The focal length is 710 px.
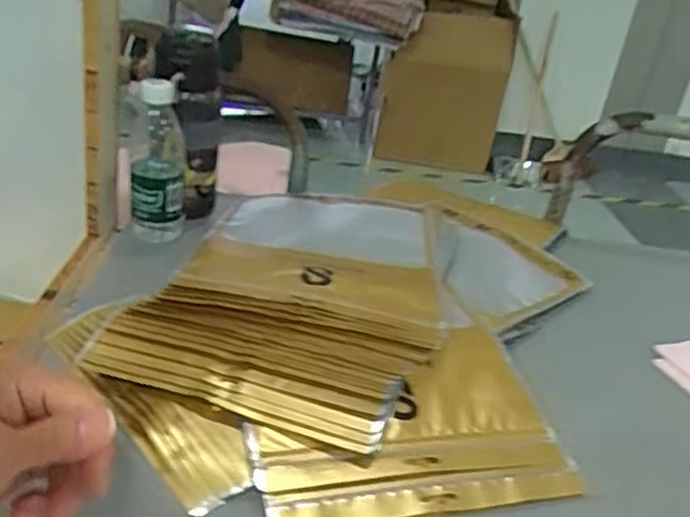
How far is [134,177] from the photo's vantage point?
75.6 cm

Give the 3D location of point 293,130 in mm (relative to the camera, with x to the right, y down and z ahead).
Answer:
(-70, -174, 960)

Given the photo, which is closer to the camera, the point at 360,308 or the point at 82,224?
the point at 360,308

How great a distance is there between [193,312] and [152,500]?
0.17 meters

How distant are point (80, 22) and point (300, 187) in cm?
36.4

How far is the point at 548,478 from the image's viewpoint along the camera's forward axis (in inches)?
21.12

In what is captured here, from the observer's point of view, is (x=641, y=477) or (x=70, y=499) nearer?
(x=70, y=499)

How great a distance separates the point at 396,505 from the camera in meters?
0.49

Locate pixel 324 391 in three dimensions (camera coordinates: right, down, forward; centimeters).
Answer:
(-1.5, 10.0, 53.2)

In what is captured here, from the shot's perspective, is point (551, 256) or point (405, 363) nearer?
point (405, 363)

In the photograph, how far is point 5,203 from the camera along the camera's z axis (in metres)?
0.80

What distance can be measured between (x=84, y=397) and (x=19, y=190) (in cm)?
51.6

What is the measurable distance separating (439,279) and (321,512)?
0.32m

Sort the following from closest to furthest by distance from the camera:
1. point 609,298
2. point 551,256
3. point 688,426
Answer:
1. point 688,426
2. point 551,256
3. point 609,298

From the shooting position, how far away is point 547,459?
0.55 m

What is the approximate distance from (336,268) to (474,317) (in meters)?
0.14

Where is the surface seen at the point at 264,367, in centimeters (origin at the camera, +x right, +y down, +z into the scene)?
(-6.3, 8.5, 55.1)

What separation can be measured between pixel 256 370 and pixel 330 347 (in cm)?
6.4

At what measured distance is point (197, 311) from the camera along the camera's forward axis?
58.9cm

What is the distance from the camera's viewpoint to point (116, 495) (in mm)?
474

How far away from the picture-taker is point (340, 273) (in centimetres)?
68.6

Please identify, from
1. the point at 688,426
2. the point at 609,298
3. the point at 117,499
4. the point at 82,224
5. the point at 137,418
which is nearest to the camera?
the point at 117,499

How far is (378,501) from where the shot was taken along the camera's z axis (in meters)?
0.49
